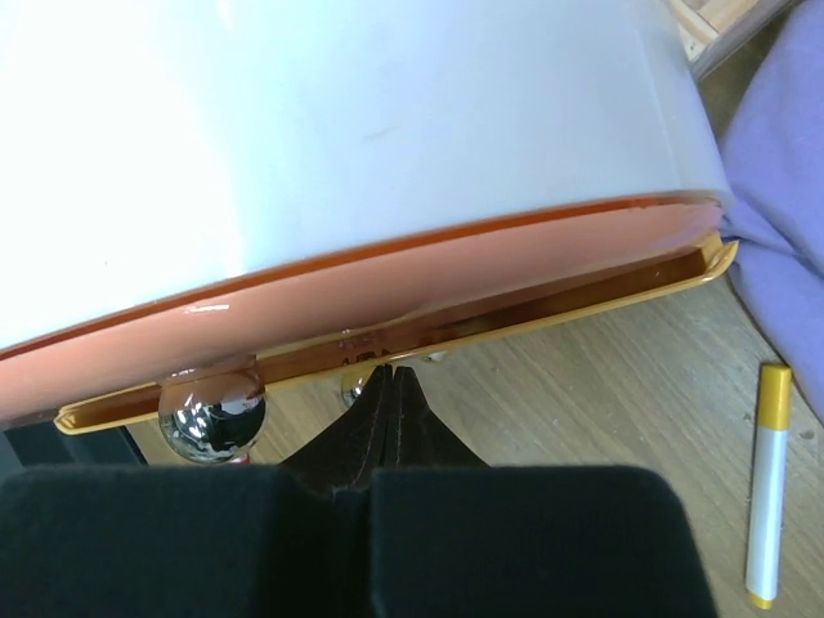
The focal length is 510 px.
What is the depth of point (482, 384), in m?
0.30
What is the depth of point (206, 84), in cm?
6.9
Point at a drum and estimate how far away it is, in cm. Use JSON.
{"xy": [310, 187], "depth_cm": 7.0}
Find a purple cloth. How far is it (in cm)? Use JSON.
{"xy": [774, 144], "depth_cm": 21.4}
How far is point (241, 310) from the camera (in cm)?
7.6
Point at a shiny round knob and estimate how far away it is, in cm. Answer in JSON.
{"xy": [213, 406], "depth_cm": 10.9}
